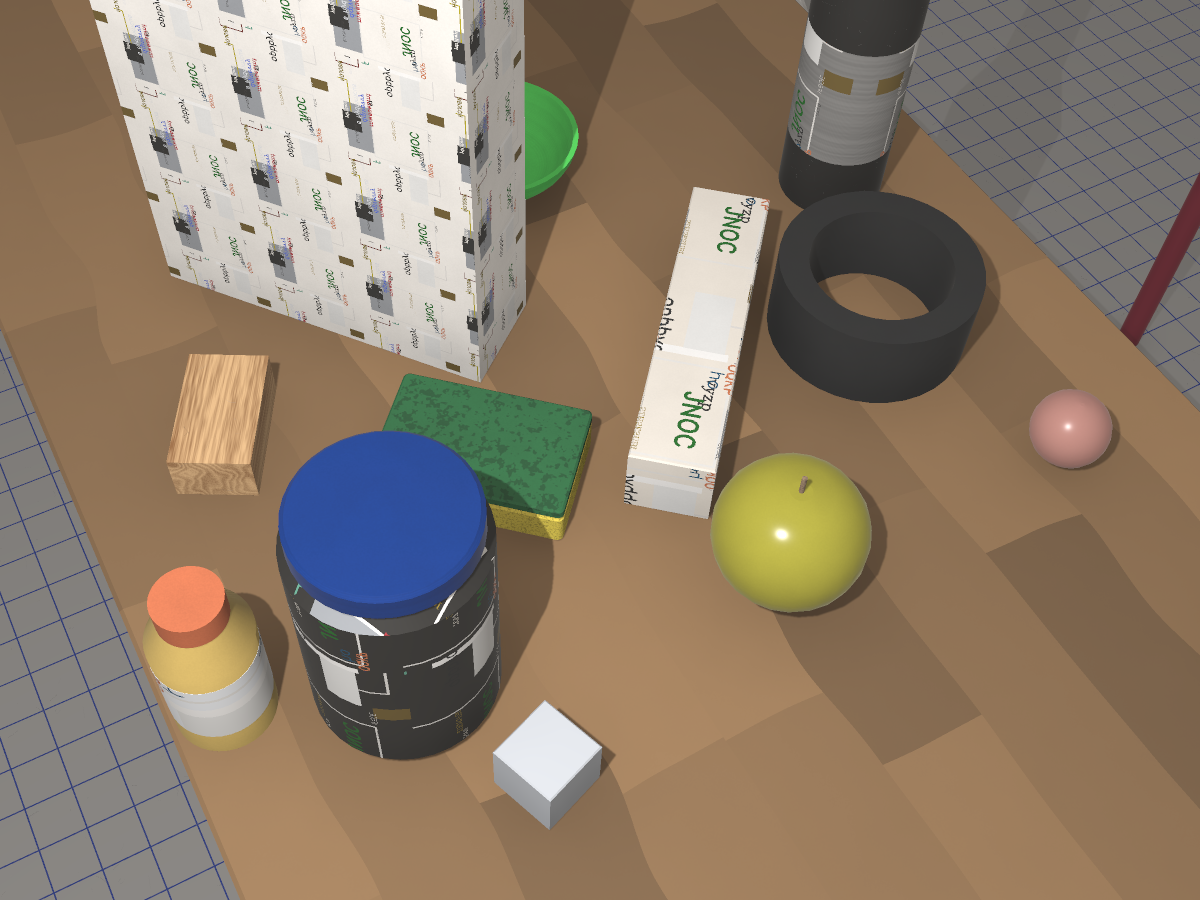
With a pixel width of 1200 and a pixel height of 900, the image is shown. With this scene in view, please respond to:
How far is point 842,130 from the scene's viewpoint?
0.787 metres

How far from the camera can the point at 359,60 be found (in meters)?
0.611

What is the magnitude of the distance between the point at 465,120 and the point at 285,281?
18.4 centimetres

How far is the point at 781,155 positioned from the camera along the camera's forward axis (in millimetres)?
868

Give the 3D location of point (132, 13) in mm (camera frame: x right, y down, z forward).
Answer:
(-207, -193, 643)

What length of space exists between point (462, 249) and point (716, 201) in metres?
0.170

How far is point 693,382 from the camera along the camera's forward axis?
0.712m

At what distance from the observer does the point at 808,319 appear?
73.5cm

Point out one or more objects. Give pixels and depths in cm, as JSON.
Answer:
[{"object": "block", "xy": [222, 425], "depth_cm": 70.4}]

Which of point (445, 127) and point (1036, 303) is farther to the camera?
point (1036, 303)

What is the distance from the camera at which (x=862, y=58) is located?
0.748m

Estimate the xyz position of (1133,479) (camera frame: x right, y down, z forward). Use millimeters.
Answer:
(271, 15, 738)

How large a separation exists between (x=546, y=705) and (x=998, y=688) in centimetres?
21.1

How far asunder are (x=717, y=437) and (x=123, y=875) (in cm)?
99.5

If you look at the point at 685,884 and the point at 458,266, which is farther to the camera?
the point at 458,266

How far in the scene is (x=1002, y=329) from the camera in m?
0.794

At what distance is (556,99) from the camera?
2.783 ft
